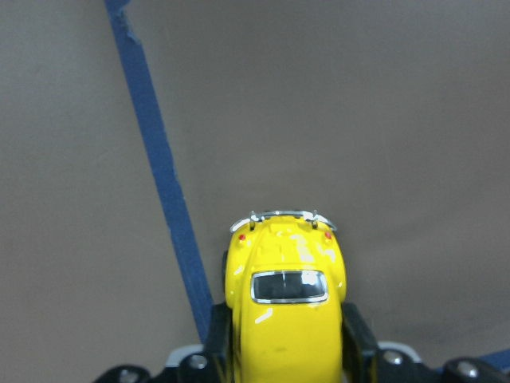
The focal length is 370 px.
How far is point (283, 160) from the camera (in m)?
0.158
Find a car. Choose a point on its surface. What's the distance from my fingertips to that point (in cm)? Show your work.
Where the fingertips would meet: pixel (283, 325), depth ≈ 16.0 cm
Car: pixel (285, 283), depth ≈ 13.5 cm
Forward = object depth − fingertip depth = 13.5 − 16.0 = -2.5 cm
Right of the fingertips ≈ -0.1 cm
Down from the fingertips ≈ -2.4 cm
Straight-line distance = √(forward² + right² + down²) = √((-2.5)² + (-0.1)² + (-2.4)²) = 3.5 cm
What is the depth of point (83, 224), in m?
0.159
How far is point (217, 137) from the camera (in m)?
0.157
